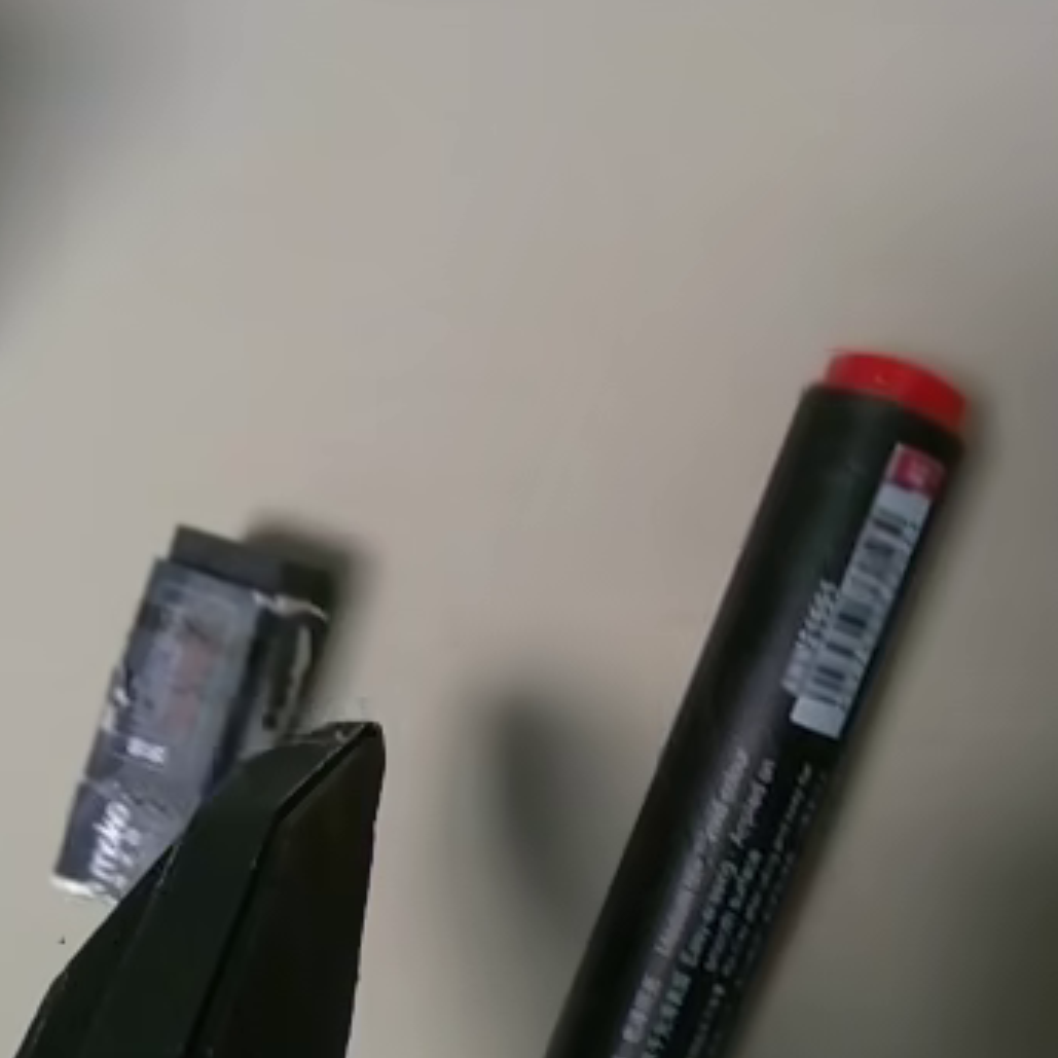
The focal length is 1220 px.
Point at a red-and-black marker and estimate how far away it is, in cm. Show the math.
Pixel: (803, 627)
Edges: (659, 769), (809, 828)
Apparent size = sqrt((809 - 659)**2 + (828 - 769)**2) = 161 px
Actual size ~ 1.7 cm
Distance = focal length * actual size / apparent size = 1220 * 1.7 / 161 = 12.9 cm
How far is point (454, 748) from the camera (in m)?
0.14
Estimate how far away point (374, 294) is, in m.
0.15
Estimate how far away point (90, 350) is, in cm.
15.2
